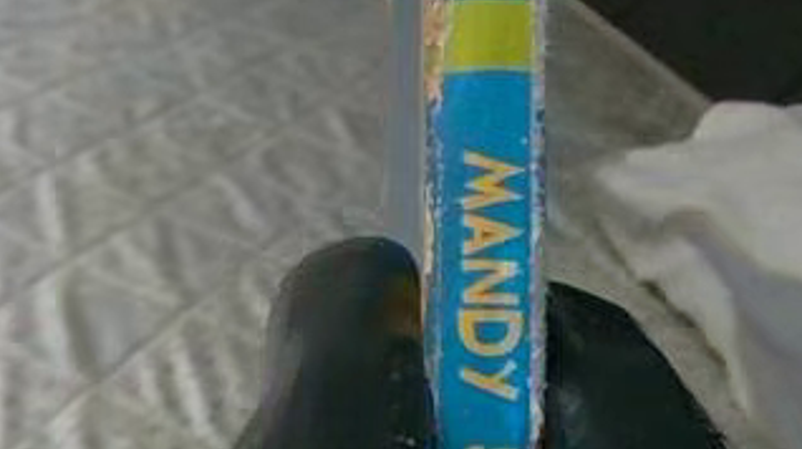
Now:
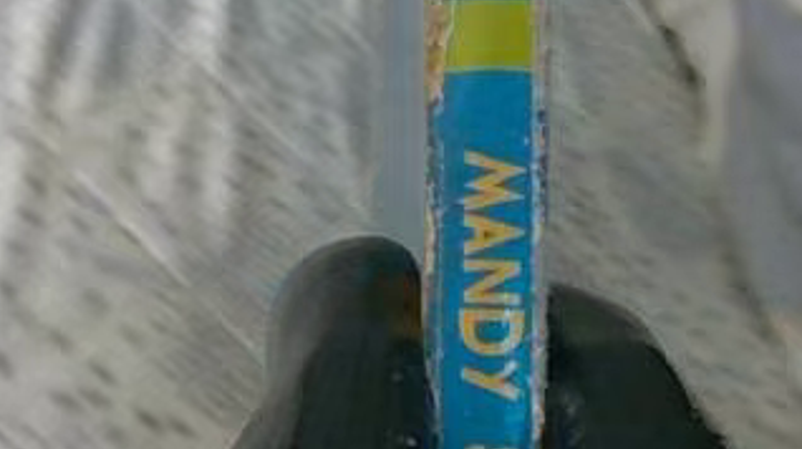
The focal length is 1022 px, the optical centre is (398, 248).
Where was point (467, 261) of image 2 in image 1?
moved
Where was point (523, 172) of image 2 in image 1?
moved
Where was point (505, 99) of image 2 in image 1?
moved
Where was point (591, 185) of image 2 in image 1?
out of view
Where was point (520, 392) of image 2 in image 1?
moved
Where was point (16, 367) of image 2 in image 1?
out of view
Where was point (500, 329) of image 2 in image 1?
moved
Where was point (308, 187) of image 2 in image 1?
out of view
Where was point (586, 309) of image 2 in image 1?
on the gripper
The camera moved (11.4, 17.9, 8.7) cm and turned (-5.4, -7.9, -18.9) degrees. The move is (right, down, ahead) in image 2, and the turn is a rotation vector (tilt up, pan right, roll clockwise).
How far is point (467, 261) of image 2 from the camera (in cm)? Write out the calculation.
Same point in image 1: it moved, so can't triangulate
Depth by eye ~ 6.7 cm
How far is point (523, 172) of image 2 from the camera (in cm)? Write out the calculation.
Same point in image 1: it moved, so can't triangulate
Depth by eye ~ 6.8 cm
